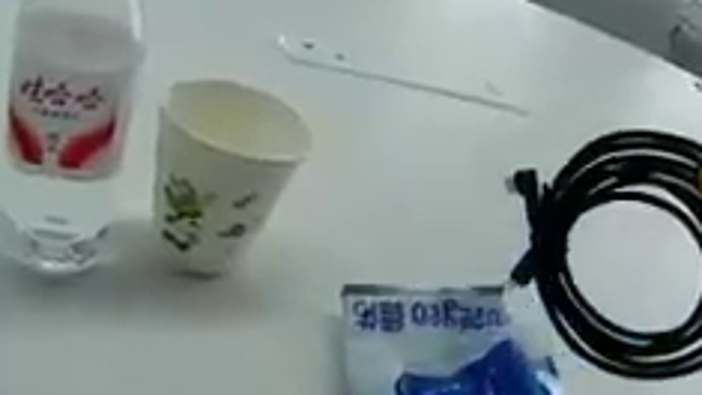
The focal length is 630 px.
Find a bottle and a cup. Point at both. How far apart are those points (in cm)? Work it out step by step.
Bottle: at (79, 25), depth: about 20.8 cm
Cup: at (225, 184), depth: about 27.6 cm
Offset in the image plane: about 7.0 cm
Depth offset = 27.6 - 20.8 = 6.8 cm
Distance = sqrt(offset in the image plane^2 + depth offset^2) = sqrt(7.0^2 + 6.8^2) = 9.8 cm
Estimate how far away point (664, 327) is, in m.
0.447
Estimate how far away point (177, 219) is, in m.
0.294
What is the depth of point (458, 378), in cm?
29.2
